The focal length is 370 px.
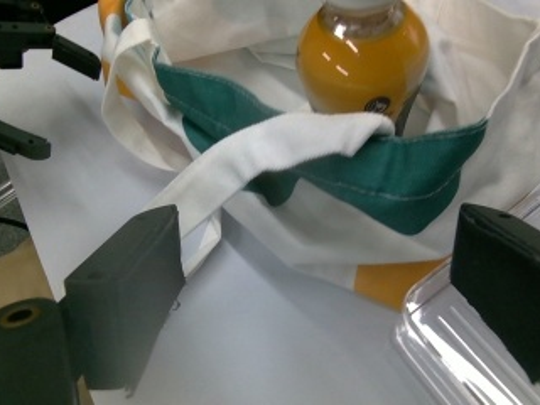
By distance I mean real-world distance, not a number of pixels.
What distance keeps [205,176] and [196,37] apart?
0.18m

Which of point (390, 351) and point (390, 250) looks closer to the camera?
point (390, 250)

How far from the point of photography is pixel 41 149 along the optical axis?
26.3cm

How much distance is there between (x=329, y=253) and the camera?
187 mm

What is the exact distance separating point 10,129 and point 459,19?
0.31 metres

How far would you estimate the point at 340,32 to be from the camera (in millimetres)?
143

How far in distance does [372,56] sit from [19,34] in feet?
0.91

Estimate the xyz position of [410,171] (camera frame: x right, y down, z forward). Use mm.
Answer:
(53, -12, 136)

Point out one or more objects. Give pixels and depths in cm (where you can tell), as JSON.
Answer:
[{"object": "bottle", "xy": [360, 51], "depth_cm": 14.3}, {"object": "white strap", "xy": [264, 159], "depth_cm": 14.2}, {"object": "teal band", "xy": [397, 181]}]

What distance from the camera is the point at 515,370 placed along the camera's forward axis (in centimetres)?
19.5

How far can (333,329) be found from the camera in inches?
8.88

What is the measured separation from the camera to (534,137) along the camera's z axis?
165mm

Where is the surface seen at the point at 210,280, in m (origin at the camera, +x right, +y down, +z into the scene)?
(-0.042, 0.055, 0.258)

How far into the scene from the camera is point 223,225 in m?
0.28

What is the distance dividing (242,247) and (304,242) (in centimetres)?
8.4

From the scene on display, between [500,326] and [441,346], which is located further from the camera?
[441,346]

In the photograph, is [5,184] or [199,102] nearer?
[199,102]

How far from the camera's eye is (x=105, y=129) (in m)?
0.35
